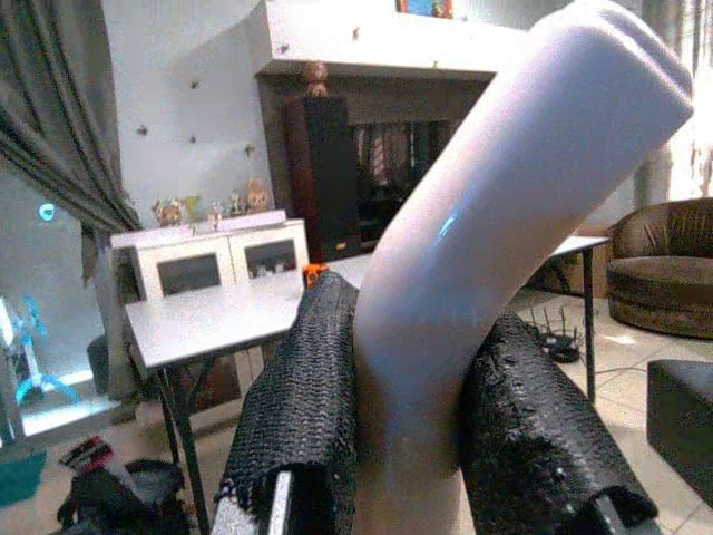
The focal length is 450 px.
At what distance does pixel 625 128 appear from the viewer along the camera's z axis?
0.064 m

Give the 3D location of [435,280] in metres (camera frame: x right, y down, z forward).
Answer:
(0.011, 0.003, 0.065)

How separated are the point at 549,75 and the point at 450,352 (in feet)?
0.136

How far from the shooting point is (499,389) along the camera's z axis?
0.213 feet

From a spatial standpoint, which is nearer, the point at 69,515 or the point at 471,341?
the point at 471,341

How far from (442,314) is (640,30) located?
49mm

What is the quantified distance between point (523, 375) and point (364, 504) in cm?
3.9

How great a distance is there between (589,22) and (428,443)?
0.217 ft

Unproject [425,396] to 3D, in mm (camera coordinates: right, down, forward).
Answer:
(11, 21, 71)

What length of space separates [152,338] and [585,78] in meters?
1.114

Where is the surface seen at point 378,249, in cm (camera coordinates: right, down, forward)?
(0.4, -0.2, 7.6)

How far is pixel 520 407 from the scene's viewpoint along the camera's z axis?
0.198ft

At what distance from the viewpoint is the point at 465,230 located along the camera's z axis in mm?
64

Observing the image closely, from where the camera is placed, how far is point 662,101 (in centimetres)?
6.3

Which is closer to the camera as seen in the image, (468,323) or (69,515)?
(468,323)

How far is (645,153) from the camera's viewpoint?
0.066 meters

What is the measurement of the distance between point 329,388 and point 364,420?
0.057 ft

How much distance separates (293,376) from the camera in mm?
62

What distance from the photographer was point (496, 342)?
7.4 cm

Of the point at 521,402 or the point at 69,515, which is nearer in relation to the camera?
the point at 521,402

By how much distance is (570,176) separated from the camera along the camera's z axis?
0.211 ft
